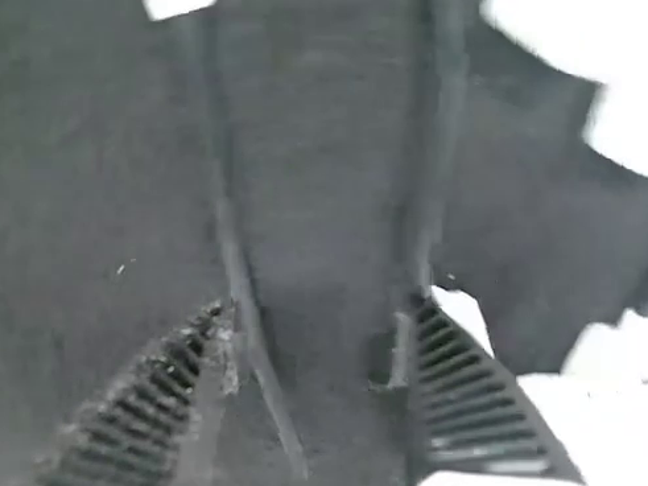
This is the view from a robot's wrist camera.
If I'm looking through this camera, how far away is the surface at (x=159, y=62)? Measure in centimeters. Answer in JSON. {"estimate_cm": 13.9}
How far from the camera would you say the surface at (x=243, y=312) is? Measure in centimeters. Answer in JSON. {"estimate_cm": 17.4}
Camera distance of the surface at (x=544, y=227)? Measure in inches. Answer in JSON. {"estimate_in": 6.9}
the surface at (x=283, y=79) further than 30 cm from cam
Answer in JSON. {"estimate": false}
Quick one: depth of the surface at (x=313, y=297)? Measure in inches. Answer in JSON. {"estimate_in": 6.9}
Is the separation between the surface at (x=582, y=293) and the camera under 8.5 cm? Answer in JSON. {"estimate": false}
